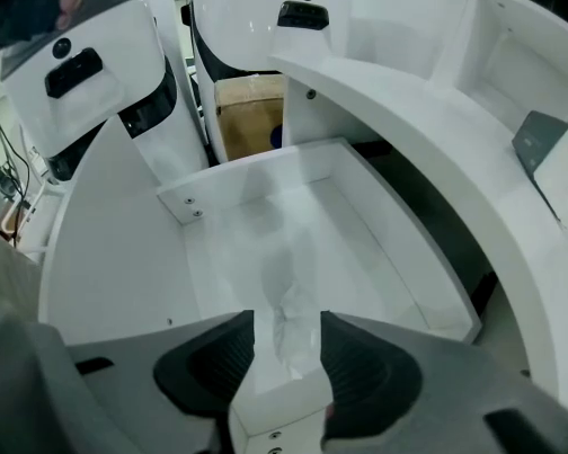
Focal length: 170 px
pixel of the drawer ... x=374, y=257
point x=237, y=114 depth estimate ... 27.4 cm.
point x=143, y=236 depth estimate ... 14.2 cm.
